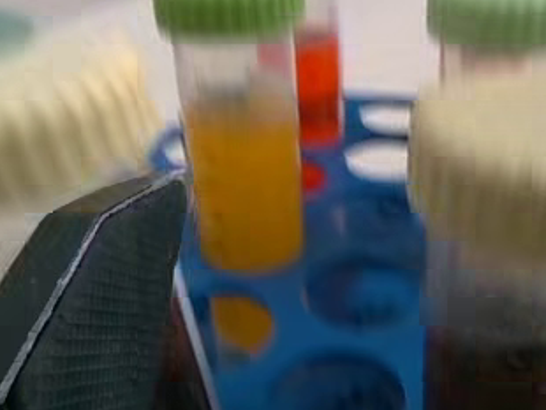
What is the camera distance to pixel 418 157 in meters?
0.088

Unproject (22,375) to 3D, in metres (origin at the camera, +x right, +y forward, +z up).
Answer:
(-0.021, 0.063, -0.014)

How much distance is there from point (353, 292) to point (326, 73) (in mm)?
84

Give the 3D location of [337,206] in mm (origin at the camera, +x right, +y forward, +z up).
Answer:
(19, 207, 0)

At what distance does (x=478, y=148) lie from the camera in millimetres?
79

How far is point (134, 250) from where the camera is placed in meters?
0.087

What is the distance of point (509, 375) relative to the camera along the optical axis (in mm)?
96

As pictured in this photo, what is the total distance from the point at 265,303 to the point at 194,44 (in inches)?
2.52

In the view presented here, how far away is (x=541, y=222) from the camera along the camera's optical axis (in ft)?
0.248

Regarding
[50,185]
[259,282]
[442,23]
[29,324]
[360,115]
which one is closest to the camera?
[29,324]

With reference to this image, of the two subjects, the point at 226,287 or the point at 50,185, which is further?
the point at 226,287

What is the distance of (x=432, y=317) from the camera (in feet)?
0.340

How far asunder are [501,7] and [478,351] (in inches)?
2.83

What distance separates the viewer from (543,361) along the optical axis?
0.307 feet

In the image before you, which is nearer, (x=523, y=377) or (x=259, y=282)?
(x=523, y=377)

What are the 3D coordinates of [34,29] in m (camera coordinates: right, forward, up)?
(-0.171, 0.517, 0.128)

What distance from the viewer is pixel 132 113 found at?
9.8 cm

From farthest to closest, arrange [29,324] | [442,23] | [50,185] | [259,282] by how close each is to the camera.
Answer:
1. [259,282]
2. [442,23]
3. [50,185]
4. [29,324]

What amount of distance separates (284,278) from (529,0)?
90 millimetres

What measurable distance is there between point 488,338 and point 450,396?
1.5cm

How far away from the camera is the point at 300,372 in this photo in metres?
0.153

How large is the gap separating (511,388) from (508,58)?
0.231ft

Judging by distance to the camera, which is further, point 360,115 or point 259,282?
point 360,115
